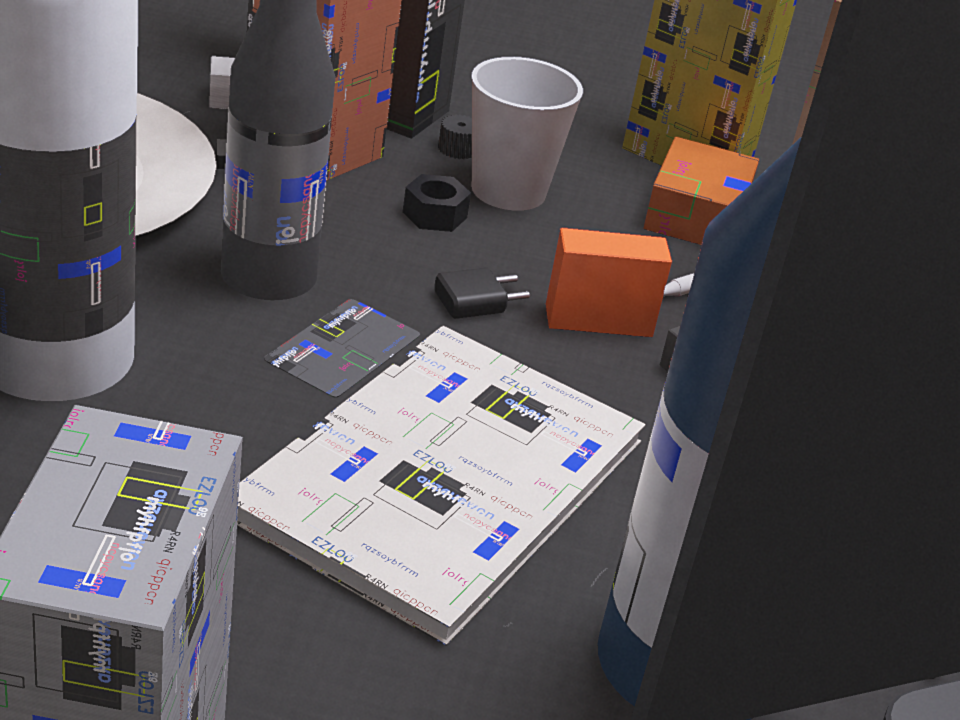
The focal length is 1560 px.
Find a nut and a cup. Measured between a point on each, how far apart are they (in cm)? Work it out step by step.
Nut: pixel (436, 202), depth ≈ 103.4 cm
Cup: pixel (517, 131), depth ≈ 103.4 cm
Difference across the image ≈ 7.1 cm
Depth difference = 103.4 − 103.4 = 0.0 cm
Distance = √(difference across the image² + depth difference²) = √(7.1² + 0.0²) = 7.1 cm
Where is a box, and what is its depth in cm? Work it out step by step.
Position in the image: (607, 282)
Opposite edges: (551, 277), (664, 288)
Size in the image = √((664 − 551)² + (288 − 277)²) = 114 px
True size ≈ 6.9 cm
Depth = focal length × true size ÷ size in the image = 1560 × 6.9 ÷ 114 = 94.4 cm
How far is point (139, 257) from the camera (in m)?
0.970
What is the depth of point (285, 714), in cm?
69.7
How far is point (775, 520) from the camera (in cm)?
48.2
